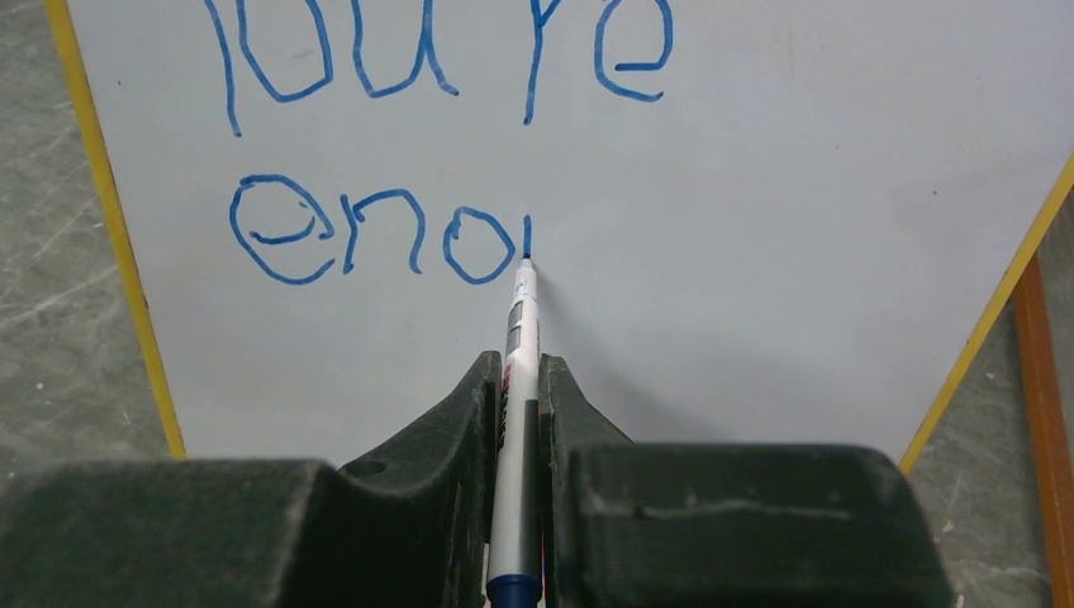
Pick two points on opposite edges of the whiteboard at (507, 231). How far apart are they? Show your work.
Actual span ≈ 33.6 cm
Edge pixels: (128, 231), (1026, 231)
Span in the image = 1026 - 128 = 898 px
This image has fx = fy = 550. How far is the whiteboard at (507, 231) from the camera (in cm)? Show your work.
Distance from the camera = focal length * actual span / span in the image = 550 * 33.6 / 898 = 20.6 cm
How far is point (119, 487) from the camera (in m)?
0.034
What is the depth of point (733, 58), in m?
0.178
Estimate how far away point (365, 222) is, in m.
0.201
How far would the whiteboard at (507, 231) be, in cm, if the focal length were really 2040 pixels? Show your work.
Distance from the camera = focal length * actual span / span in the image = 2040 * 33.6 / 898 = 76.3 cm
